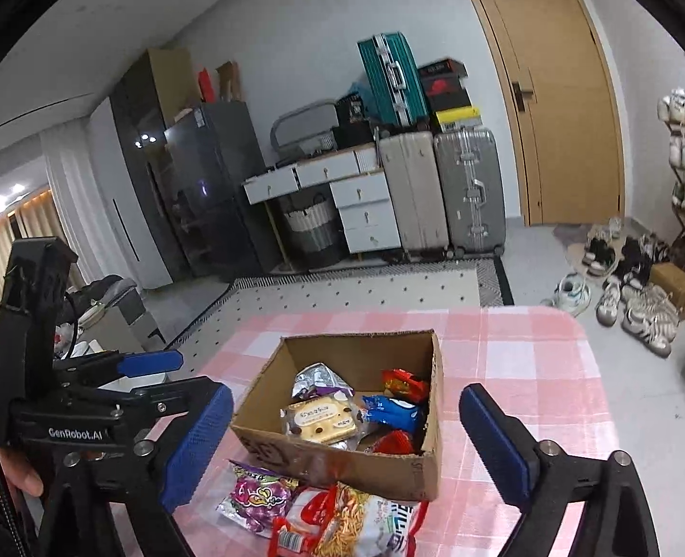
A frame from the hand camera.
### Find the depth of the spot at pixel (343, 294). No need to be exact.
83 in

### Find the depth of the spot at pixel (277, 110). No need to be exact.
98 in

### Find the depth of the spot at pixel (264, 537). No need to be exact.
10 in

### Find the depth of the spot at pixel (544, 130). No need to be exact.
72 in

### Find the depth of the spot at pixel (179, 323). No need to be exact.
99 in

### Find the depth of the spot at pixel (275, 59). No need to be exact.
88 in

